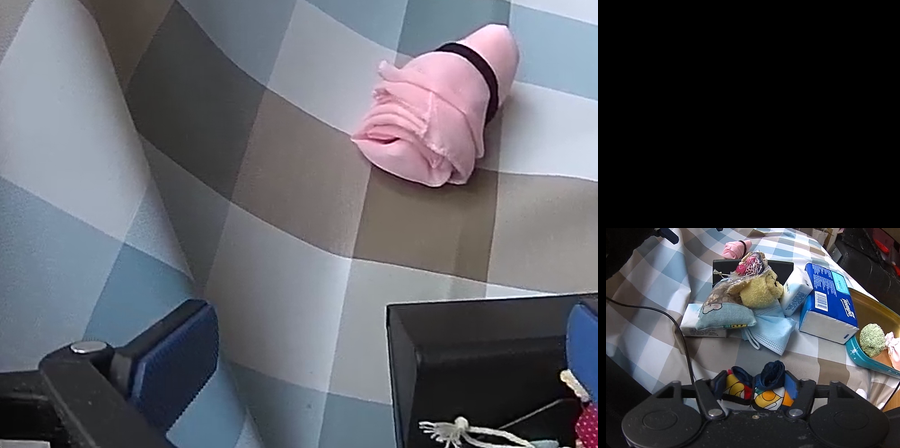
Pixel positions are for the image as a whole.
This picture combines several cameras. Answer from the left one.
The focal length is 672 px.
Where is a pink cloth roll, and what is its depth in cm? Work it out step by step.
Pixel: (436, 118)
Endpoints: (403, 179), (463, 39)
Apparent size = sqrt((463 - 403)^2 + (179 - 39)^2) = 152 px
Actual size ≈ 7.2 cm
Depth = focal length * actual size / apparent size = 672 * 7.2 / 152 = 31.8 cm
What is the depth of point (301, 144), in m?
0.306
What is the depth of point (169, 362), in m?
0.108
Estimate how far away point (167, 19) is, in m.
0.260
